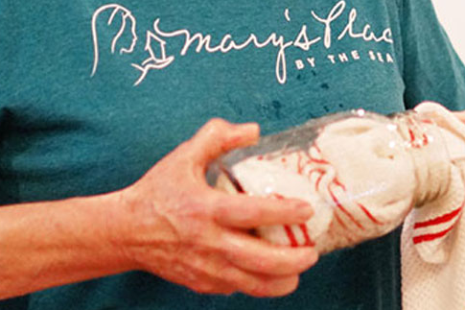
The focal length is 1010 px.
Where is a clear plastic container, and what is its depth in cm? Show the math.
Position in the image: (342, 175)
Endpoints: (220, 188), (448, 161)
Size in pixels = √((448 − 220)² + (188 − 161)²) = 230 px
Physical size ≈ 17.8 cm
Depth = focal length × physical size ÷ size in pixels = 1010 × 17.8 ÷ 230 = 78.2 cm
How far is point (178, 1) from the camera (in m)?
0.914
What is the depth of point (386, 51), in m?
1.002
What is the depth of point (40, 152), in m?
0.887
